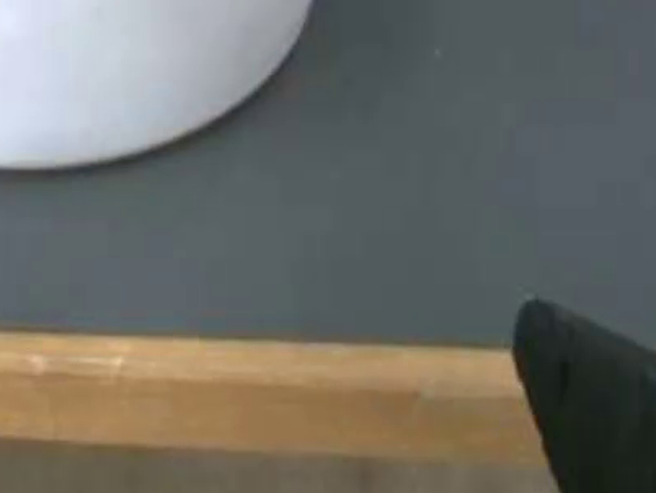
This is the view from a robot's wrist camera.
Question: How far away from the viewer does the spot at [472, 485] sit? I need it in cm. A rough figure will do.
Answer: 119 centimeters

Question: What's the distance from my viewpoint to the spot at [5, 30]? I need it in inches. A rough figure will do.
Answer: 7 inches

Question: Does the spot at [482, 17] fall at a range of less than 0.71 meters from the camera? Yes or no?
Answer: Yes

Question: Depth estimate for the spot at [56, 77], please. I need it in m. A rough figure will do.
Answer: 0.19 meters

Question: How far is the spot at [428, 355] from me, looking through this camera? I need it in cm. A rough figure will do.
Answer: 20 centimeters

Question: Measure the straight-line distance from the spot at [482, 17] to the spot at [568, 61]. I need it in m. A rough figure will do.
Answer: 0.03 meters

